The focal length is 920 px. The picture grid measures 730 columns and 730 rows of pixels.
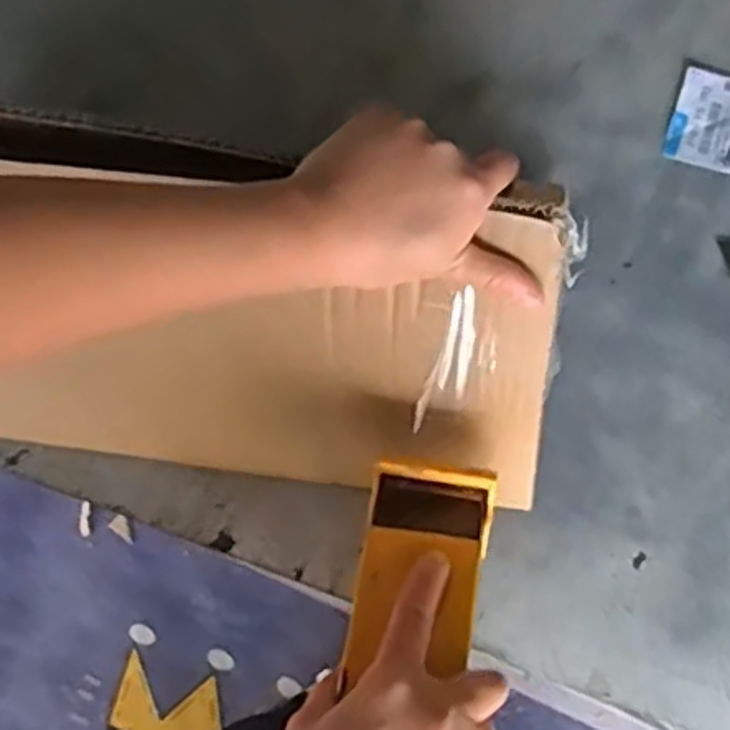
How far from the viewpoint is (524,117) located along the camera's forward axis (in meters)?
0.656

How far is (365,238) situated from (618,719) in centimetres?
98.0

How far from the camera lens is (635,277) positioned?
59.3 centimetres

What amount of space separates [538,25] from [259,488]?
0.397m

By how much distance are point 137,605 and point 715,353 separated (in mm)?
1012

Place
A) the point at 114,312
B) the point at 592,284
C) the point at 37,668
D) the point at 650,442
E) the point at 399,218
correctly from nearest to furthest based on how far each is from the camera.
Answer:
1. the point at 114,312
2. the point at 399,218
3. the point at 650,442
4. the point at 592,284
5. the point at 37,668

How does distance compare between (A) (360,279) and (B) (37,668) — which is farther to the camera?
(B) (37,668)

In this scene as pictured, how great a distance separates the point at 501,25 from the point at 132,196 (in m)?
0.426

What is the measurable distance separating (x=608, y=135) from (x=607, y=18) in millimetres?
104

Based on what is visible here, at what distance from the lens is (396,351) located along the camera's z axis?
1.575 feet

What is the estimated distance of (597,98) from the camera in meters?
0.649

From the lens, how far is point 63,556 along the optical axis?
1361mm

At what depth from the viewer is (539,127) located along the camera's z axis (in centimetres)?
65.2

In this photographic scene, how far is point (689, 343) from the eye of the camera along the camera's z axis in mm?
565

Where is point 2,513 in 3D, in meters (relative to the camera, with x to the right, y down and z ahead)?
(-0.505, 0.211, 1.366)

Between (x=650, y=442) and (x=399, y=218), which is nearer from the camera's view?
(x=399, y=218)

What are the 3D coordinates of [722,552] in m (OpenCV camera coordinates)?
(0.207, 0.109, 0.509)

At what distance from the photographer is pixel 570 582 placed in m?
0.520

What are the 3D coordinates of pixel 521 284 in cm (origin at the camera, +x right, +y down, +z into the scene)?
(7.5, -3.8, 43.0)

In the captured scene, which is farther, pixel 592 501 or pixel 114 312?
pixel 592 501

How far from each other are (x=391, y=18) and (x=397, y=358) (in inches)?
13.32

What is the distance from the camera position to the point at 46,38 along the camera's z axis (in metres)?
0.773

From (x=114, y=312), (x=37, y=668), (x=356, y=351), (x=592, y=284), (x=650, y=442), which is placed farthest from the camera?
(x=37, y=668)
